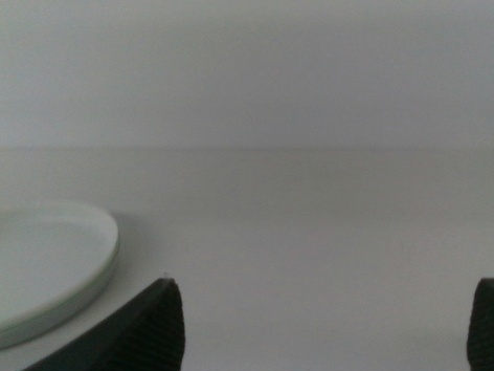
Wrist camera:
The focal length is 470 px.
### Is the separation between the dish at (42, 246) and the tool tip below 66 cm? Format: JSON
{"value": true}

